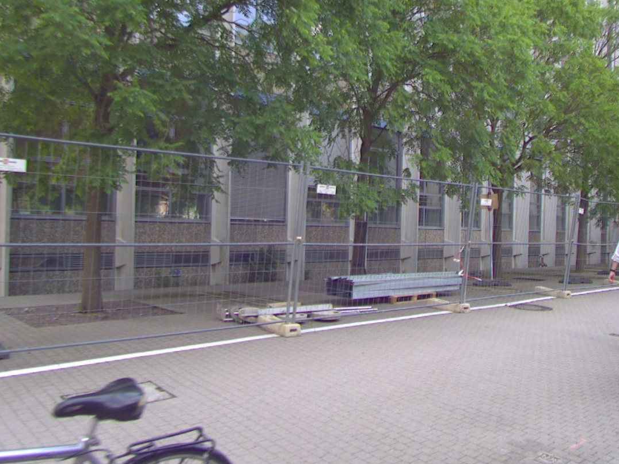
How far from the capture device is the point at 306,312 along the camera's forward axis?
795cm

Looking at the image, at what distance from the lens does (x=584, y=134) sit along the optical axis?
492 inches

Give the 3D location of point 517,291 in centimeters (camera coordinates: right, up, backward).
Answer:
(422, -117, -1157)

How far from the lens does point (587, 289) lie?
12.5m

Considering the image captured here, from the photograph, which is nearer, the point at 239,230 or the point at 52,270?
the point at 52,270

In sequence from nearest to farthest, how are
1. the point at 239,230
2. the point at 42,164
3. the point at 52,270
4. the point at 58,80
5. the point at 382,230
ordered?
the point at 42,164 < the point at 58,80 < the point at 52,270 < the point at 239,230 < the point at 382,230

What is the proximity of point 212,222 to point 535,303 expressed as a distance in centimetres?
885

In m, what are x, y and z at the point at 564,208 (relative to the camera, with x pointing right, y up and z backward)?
(13.39, 1.17, -29.90)

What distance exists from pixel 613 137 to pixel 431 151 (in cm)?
511

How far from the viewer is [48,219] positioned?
42.7 ft

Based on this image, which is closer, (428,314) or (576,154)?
(428,314)

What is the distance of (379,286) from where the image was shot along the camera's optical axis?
9.44 m

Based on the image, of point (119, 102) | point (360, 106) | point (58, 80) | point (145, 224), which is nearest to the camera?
point (119, 102)

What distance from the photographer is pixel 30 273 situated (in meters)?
12.8

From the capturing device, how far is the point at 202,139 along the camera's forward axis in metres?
6.96

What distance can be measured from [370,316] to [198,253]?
8409mm

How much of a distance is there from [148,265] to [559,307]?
969 cm

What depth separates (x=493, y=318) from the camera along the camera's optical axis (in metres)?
8.43

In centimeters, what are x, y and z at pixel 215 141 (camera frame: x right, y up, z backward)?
(-123, 114, -751)

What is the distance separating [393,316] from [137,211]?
8.76 meters

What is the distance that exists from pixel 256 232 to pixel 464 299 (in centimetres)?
791

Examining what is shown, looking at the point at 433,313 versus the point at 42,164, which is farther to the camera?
the point at 433,313

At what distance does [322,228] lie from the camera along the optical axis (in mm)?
18521
